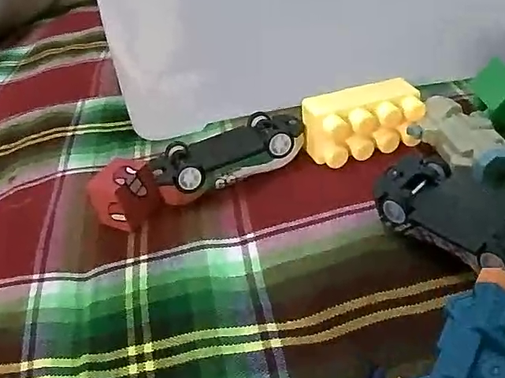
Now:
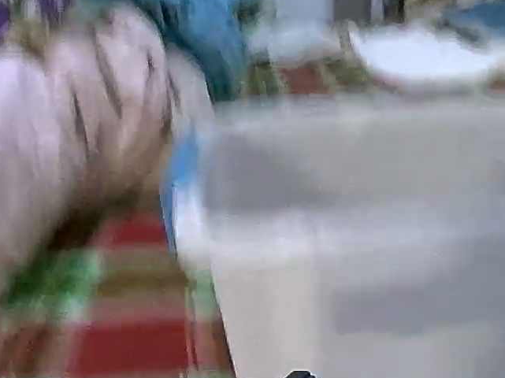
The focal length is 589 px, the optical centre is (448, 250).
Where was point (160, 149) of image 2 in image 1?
out of view
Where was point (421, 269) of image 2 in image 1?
out of view
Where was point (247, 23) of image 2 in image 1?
out of view
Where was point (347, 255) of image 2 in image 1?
out of view
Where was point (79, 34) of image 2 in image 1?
out of view
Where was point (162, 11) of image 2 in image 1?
out of view
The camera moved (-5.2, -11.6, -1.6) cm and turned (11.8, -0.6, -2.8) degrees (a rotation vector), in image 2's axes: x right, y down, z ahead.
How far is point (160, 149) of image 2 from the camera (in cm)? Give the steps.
In image 1: out of view, so can't triangulate
Estimated depth ≈ 51.2 cm
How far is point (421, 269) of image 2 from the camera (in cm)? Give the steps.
In image 1: out of view, so can't triangulate
Estimated depth ≈ 24.2 cm
